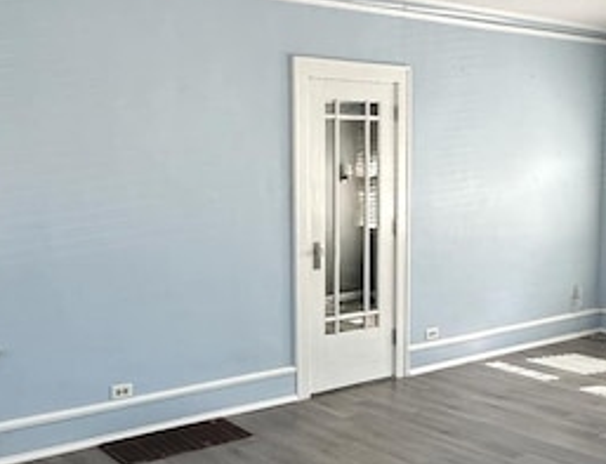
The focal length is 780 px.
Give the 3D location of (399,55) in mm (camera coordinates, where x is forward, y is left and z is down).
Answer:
(5380, -657, -1213)

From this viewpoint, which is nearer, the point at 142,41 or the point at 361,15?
the point at 142,41

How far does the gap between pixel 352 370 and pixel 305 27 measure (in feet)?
7.54

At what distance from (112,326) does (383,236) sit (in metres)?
2.06

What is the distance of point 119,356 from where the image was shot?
4236 mm

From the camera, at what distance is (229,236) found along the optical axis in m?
4.64

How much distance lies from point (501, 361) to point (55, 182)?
3664mm

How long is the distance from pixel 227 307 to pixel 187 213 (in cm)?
63

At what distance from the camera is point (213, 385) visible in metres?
4.62

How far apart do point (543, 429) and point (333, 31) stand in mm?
2739

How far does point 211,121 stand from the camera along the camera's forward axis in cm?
450

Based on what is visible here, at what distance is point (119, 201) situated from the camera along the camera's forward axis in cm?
419

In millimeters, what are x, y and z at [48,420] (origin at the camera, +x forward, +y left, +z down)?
(3996, 1330, 983)

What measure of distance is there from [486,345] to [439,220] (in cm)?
114

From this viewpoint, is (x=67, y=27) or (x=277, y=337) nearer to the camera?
(x=67, y=27)

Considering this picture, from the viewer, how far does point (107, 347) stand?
4.19 metres

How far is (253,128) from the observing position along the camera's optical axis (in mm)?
4682

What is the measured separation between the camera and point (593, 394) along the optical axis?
512 centimetres

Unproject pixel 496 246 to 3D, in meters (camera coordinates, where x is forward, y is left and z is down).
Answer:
(6.16, -1.51, 0.11)

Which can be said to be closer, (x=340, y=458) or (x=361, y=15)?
(x=340, y=458)

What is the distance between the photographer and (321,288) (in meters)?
5.09
